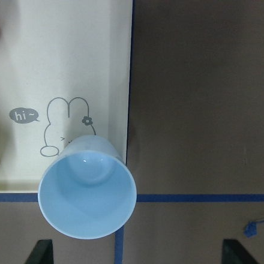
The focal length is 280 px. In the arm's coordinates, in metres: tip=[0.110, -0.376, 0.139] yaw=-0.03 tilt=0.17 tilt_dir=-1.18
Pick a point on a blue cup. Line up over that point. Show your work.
Blue cup: pixel (88, 189)
Spot straight below the gripper: (128, 196)
Error right in the picture: about -0.036 m
Error up in the picture: about -0.020 m, after correcting for the viewing angle (in raw pixels, the point is above the landing spot)
Picture right, in the arm's axes = (cos(yaw), sin(yaw)) = (cos(-0.03), sin(-0.03)) = (1.000, -0.030)
Picture up, in the arm's axes = (-sin(yaw), cos(yaw)) = (0.030, 1.000)
Move = error right * picture right + error up * picture up = -0.036 * (1.000, -0.030) + (-0.020) * (0.030, 1.000) = (-0.037, -0.019) m
Target = tip + move = (0.110, -0.376) + (-0.037, -0.019) = (0.073, -0.395) m
Length of the move = sqrt((-0.037)^2 + (-0.019)^2) = 0.042 m
Lined up to begin with (within 0.02 m)? 0.042 >= 0.02, so no
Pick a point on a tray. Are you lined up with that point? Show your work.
Tray: pixel (75, 71)
Spot straight below the gripper: (128, 196)
Error right in the picture: about -0.042 m
Error up in the picture: about 0.097 m
Picture right, in the arm's axes = (cos(yaw), sin(yaw)) = (cos(-0.03), sin(-0.03)) = (1.000, -0.030)
Picture up, in the arm's axes = (-sin(yaw), cos(yaw)) = (0.030, 1.000)
Move = error right * picture right + error up * picture up = -0.042 * (1.000, -0.030) + 0.097 * (0.030, 1.000) = (-0.039, 0.098) m
Target = tip + move = (0.110, -0.376) + (-0.039, 0.098) = (0.071, -0.278) m
Length of the move = sqrt((-0.039)^2 + 0.098^2) = 0.105 m
Lined up (within 0.02 m)? 0.105 >= 0.02, so no
